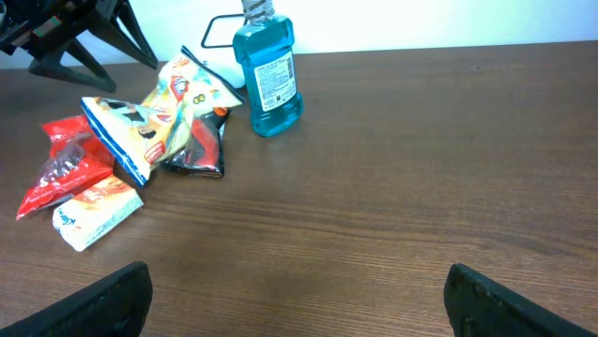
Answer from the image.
<question>Let me know whether pixel (415, 312) is farther from the camera than 48 cm. True or false?</question>
<answer>False</answer>
<question>Is the camera more than 20 cm away from pixel (553, 251)? True or false?</question>
<answer>True</answer>
<question>How far back from the lens is pixel (589, 175)? Answer in cm. Just the number.</question>
<answer>29.3</answer>
<question>Tell me the distance from the camera to pixel (97, 20). Answer in cm. Just the number.</question>
<answer>26.4</answer>
<question>Let me check the distance from pixel (70, 34) to pixel (97, 20). Answer in cm. Just the number.</question>
<answer>3.1</answer>
<question>Could you estimate how far pixel (234, 188) is from the camera? Answer in cm. Just the number.</question>
<answer>34.0</answer>
<question>Range to pixel (50, 183)? Answer in cm. Just the number.</question>
<answer>33.4</answer>
